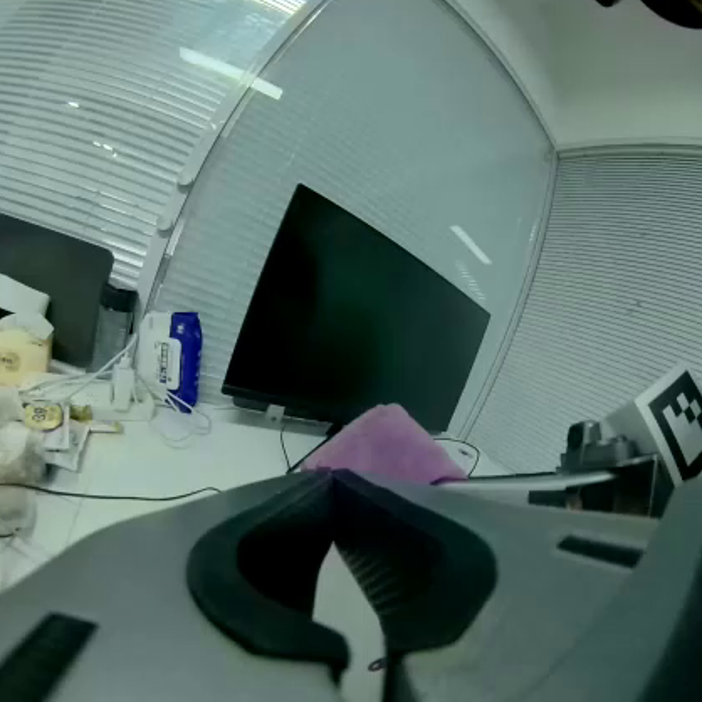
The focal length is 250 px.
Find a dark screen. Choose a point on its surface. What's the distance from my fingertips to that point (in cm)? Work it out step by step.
Where the fingertips would meet: at (353, 468), depth ~ 11.0 cm
Dark screen: at (360, 318), depth ~ 47.0 cm
Forward = object depth - fingertip depth = 47.0 - 11.0 = 36.0 cm
Right of the fingertips ~ 3.7 cm
Down from the fingertips ~ -11.6 cm
Straight-line distance = sqrt(forward**2 + right**2 + down**2) = sqrt(36.0**2 + 3.7**2 + (-11.6)**2) = 38.0 cm
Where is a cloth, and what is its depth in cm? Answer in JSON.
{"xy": [385, 440], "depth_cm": 15.5}
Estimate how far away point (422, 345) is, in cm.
56.1
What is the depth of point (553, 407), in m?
0.832
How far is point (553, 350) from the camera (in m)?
0.882
